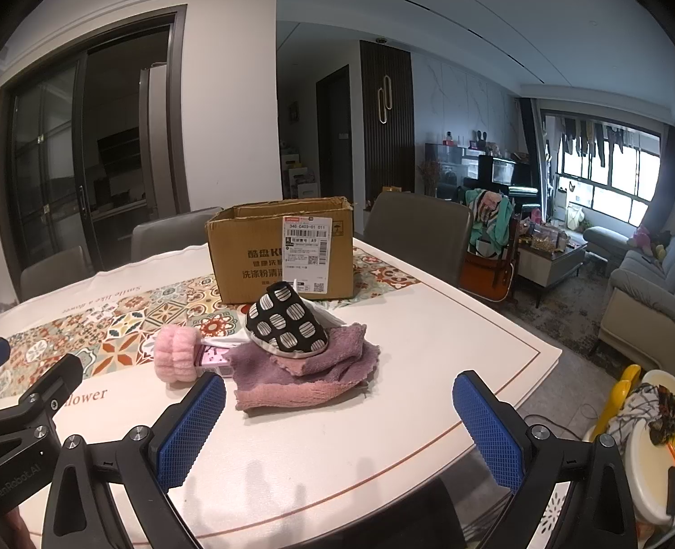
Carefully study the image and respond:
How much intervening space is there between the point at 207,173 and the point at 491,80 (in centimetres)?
383.5

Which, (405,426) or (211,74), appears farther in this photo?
(211,74)

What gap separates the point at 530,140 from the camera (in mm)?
3335

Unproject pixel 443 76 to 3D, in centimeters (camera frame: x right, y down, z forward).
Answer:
(128.5, -244.8, 260.0)

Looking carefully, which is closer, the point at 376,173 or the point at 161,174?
the point at 161,174

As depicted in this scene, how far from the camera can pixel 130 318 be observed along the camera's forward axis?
0.41 meters

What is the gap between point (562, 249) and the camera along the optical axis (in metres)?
1.60

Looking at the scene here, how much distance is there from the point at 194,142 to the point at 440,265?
1454 millimetres

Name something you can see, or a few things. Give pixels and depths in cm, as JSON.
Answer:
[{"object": "tabletop", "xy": [425, 342], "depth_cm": 34.2}, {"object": "pink pack", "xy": [213, 358], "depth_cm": 28.6}]

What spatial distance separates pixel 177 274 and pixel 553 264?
6.744 feet

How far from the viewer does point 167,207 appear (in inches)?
57.83

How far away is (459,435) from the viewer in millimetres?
208

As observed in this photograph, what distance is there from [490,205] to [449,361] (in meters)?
1.25

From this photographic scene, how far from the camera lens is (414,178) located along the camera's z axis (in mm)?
2918

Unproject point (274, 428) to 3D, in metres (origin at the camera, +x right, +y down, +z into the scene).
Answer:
(-0.060, 0.145, 0.229)

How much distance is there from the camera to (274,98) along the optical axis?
4.592 ft

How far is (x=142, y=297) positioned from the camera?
492 mm

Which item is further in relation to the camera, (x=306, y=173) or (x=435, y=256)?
(x=306, y=173)
